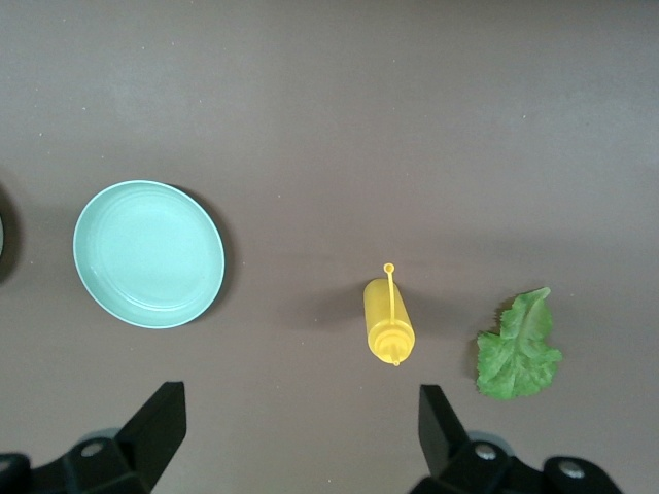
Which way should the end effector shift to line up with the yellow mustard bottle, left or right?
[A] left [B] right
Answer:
B
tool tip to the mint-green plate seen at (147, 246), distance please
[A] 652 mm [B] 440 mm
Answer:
B
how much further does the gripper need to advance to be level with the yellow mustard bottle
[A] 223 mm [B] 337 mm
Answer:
A
